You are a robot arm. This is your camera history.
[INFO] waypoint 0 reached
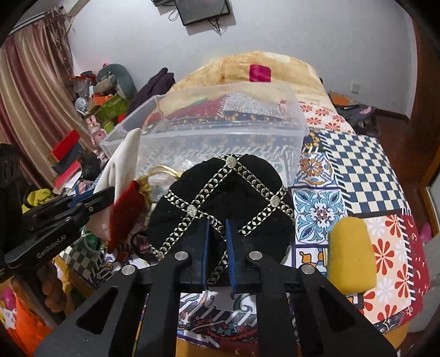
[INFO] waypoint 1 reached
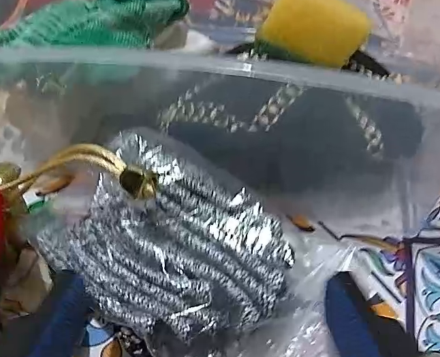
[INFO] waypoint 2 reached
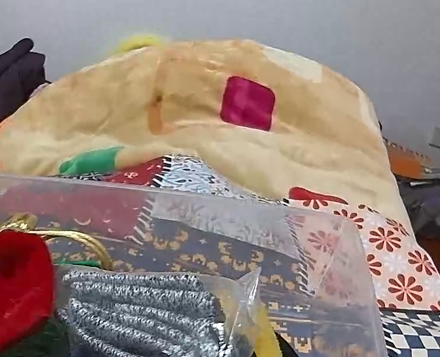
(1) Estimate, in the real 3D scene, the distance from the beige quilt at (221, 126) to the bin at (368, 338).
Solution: Around 444 millimeters
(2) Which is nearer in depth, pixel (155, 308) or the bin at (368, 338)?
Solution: Pixel (155, 308)
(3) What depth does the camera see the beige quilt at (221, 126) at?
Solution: Around 552 millimeters
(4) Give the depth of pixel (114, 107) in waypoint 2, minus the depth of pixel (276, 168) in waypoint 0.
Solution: 430 millimeters
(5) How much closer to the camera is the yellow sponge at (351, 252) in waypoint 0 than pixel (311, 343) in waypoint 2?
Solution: 118 millimeters
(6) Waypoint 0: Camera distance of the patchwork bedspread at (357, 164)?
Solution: Around 174 millimeters
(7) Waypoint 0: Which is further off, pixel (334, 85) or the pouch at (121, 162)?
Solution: Pixel (334, 85)
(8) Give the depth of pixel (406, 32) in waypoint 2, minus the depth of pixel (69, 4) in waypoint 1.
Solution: 1046 millimeters
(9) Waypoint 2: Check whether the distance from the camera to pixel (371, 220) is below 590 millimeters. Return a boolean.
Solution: True
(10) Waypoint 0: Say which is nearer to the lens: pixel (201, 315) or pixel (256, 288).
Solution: Pixel (256, 288)
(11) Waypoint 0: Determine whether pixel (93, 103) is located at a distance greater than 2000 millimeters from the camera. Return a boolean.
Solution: False
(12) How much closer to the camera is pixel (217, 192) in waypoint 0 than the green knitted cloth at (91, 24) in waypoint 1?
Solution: 49 millimeters
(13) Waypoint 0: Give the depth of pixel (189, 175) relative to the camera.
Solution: Around 127 millimeters
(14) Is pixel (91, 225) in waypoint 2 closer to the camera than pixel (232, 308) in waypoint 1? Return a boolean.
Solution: False
